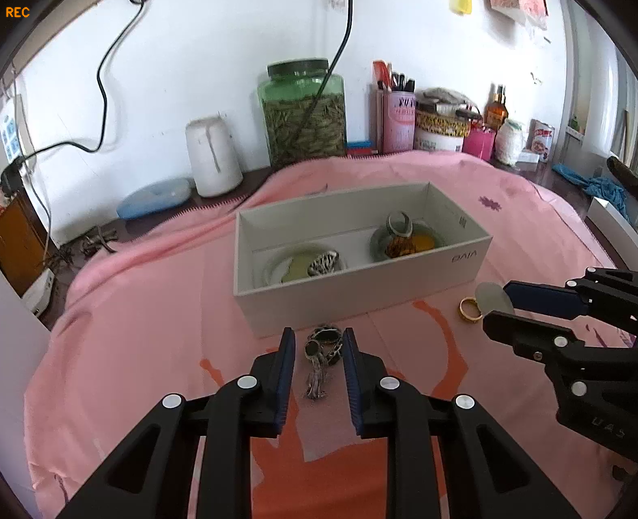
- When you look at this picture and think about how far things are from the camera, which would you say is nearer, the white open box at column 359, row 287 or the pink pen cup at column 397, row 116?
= white open box
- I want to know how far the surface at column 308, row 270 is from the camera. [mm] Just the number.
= 186
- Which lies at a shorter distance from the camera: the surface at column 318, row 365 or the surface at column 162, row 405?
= surface at column 162, row 405
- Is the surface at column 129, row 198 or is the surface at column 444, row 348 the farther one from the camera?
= surface at column 129, row 198
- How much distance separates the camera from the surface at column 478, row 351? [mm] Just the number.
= 138
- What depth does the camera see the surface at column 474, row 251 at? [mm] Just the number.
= 159
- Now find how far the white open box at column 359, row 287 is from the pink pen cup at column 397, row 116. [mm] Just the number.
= 326
